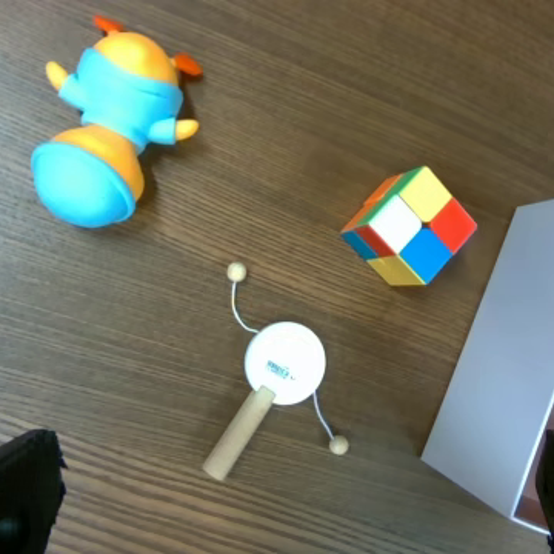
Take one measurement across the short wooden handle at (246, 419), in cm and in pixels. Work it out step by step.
True span ≈ 5.8 cm
Edge pixels: (211, 476), (267, 388)
Span in the image = √((267 - 211)² + (476 - 388)²) = 104 px
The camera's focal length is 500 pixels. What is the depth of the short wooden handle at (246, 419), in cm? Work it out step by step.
Distance = focal length × true span / span in the image = 500 × 5.8 / 104 = 27.9 cm
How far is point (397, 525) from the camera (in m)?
0.331
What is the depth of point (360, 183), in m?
0.328
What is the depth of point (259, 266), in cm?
30.9
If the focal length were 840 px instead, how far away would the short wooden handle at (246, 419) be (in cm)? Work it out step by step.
Distance = focal length × true span / span in the image = 840 × 5.8 / 104 = 46.8 cm
